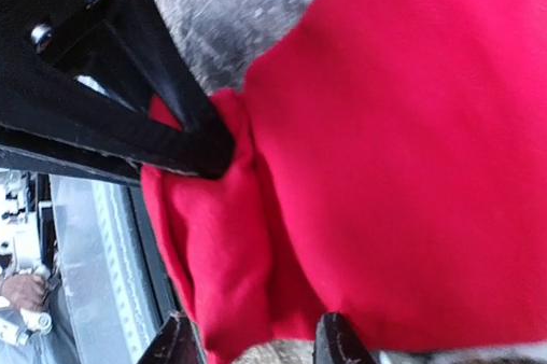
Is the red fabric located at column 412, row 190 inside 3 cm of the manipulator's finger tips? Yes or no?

no

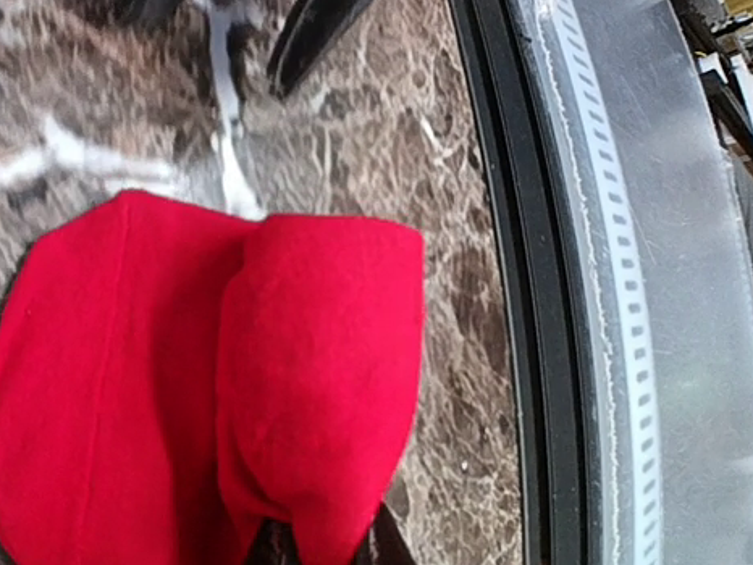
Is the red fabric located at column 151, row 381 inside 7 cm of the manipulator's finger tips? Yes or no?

yes

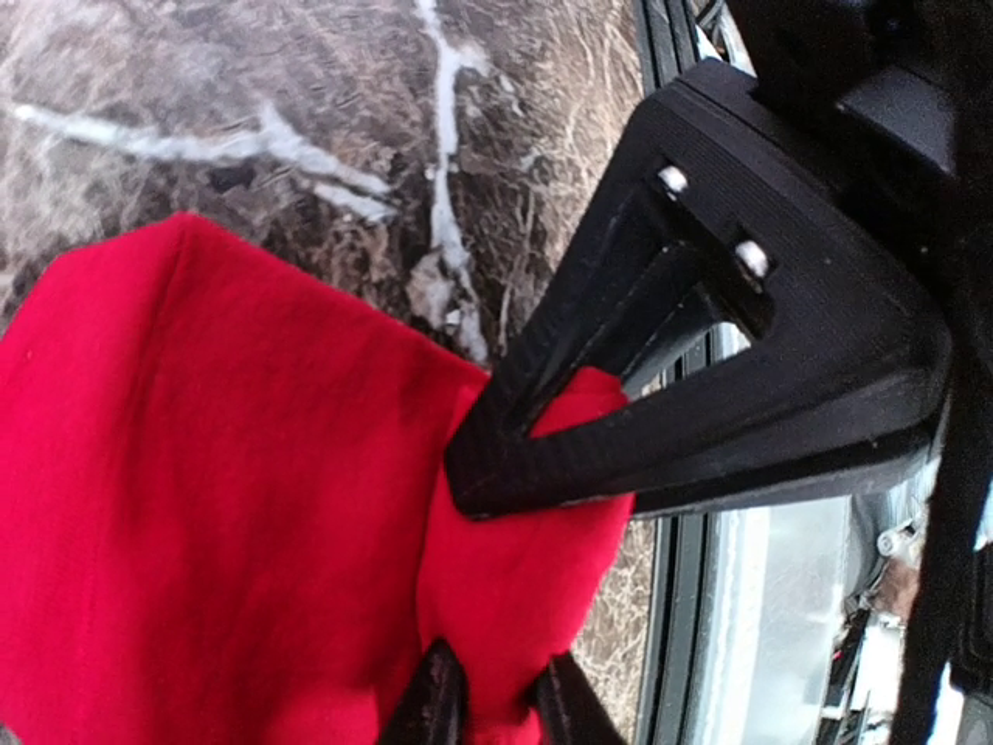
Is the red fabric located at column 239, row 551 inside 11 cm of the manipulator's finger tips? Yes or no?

yes

